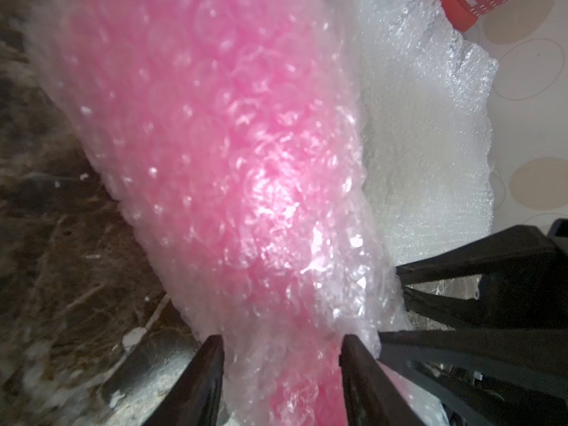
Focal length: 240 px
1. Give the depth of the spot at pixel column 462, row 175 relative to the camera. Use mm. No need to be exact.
341 mm
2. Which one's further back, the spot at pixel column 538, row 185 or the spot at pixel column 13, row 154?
The spot at pixel column 538, row 185
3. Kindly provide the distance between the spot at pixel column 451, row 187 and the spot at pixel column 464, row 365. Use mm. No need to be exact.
283 mm
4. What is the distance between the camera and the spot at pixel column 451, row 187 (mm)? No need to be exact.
317 mm
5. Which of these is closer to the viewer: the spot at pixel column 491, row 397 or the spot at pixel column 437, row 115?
The spot at pixel column 491, row 397
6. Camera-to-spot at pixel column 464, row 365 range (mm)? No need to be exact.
93 mm
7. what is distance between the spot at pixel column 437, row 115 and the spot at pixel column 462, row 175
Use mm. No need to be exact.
92 mm
